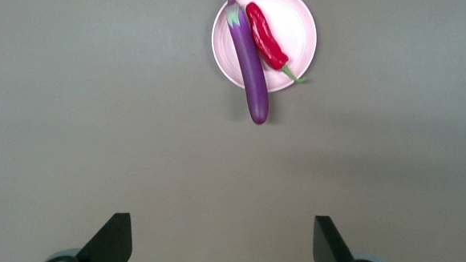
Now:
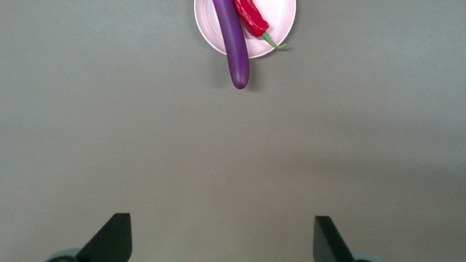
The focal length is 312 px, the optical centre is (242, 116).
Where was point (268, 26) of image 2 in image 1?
[287, 59]
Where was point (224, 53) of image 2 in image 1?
[242, 86]
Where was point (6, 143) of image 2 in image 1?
[23, 173]
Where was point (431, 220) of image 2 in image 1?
[460, 260]
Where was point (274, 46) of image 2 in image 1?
[294, 79]
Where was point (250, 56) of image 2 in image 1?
[269, 89]
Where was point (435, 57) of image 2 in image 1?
[463, 89]
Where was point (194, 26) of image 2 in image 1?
[211, 58]
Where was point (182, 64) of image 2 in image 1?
[199, 96]
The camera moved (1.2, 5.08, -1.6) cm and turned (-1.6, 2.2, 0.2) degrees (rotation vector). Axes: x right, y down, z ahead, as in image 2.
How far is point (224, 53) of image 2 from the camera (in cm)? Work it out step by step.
Match in image 1: (242, 86)
Lens distortion: small
Corrected for the turn = (242, 86) rotated by (1.6, -2.2, -0.2) degrees = (230, 77)
Shift in y = 77 - 53 = 24 px
Pixels from centre = 77 - 116 = -39 px
Depth = (focal length * move down - pixels from centre * move ahead) / shift = (312 * 5.08 - (-39) * (-1.6)) / 24 = (1584.96 - 62.4) / 24 = 1522.56 / 24 = 63.4 cm
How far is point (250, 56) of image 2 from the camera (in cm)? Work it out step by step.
Match in image 1: (269, 89)
Lens distortion: small
Corrected for the turn = (269, 89) rotated by (1.6, -2.2, -0.2) degrees = (257, 80)
Shift in y = 80 - 56 = 24 px
Pixels from centre = 80 - 116 = -36 px
Depth = (focal length * move down - pixels from centre * move ahead) / shift = (312 * 5.08 - (-36) * (-1.6)) / 24 = (1584.96 - 57.6) / 24 = 1527.36 / 24 = 63.6 cm
